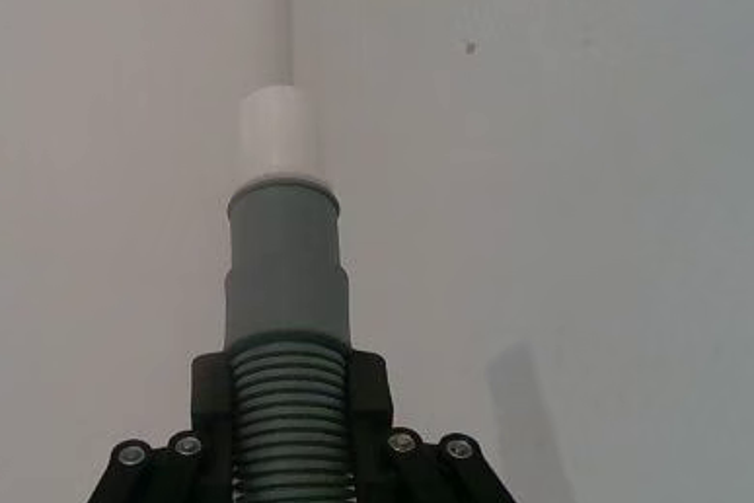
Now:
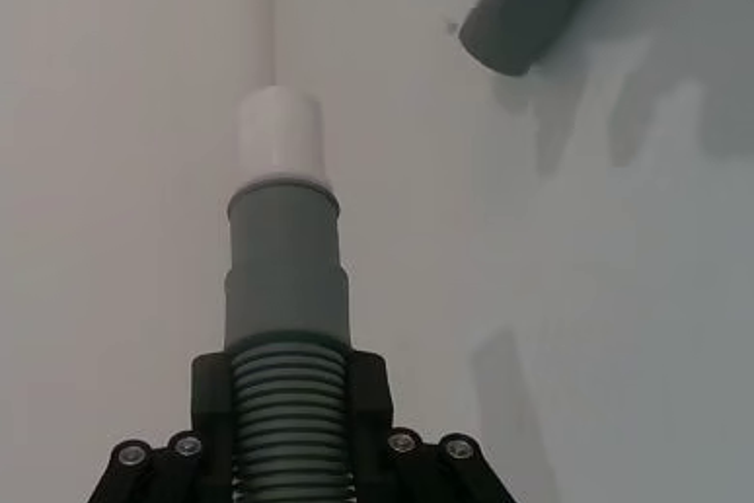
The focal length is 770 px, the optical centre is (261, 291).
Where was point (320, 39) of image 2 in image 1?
[336, 53]
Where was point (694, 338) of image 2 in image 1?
[712, 354]
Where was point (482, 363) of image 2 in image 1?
[497, 376]
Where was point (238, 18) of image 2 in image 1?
[252, 30]
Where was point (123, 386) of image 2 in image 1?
[133, 393]
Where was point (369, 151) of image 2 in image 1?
[384, 164]
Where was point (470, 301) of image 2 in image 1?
[486, 314]
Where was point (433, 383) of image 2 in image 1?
[448, 394]
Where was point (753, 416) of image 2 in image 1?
out of view
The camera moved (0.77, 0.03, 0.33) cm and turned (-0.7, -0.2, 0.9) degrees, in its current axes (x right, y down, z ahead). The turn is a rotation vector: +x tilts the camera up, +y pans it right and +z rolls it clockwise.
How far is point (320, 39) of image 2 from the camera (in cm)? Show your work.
Same point in image 1: (336, 53)
Lens distortion: small
Corrected for the turn = (336, 53) rotated by (0.7, 0.2, -0.9) degrees = (335, 41)
Shift in x = 335 - 320 = 15 px
Pixels from centre = 335 - 261 = 74 px
Depth = (focal length * move right - pixels from centre * move ahead) / shift = (770 * 0.77 - 74 * 0.33) / 15 = (592.9 - 24.42) / 15 = 568.48 / 15 = 37.9 cm
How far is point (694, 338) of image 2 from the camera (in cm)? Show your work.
Same point in image 1: (712, 354)
Lens distortion: small
Corrected for the turn = (712, 354) rotated by (0.7, 0.2, -0.9) degrees = (716, 338)
Shift in x = 716 - 694 = 22 px
Pixels from centre = 716 - 261 = 455 px
Depth = (focal length * move right - pixels from centre * move ahead) / shift = (770 * 0.77 - 455 * 0.33) / 22 = (592.9 - 150.15) / 22 = 442.75 / 22 = 20.1 cm
